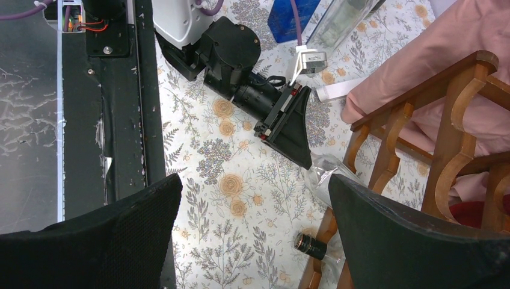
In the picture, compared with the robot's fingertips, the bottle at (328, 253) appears lower.
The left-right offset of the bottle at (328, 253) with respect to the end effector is 12.1 centimetres to the right.
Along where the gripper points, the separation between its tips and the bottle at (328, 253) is 6.3 centimetres.
